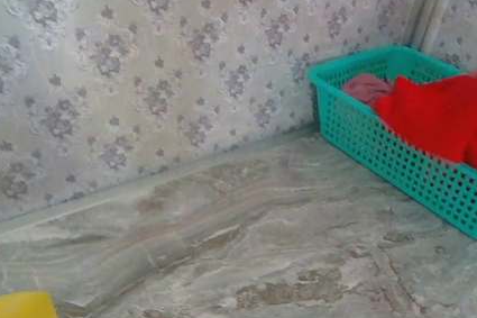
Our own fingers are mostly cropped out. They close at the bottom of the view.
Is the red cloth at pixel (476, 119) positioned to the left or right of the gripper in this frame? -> Right, that's it.
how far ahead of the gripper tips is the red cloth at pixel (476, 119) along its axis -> I'd say 36.8 centimetres.
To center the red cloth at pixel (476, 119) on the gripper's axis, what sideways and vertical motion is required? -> The gripper should go 21.5 centimetres right and 9.8 centimetres down.
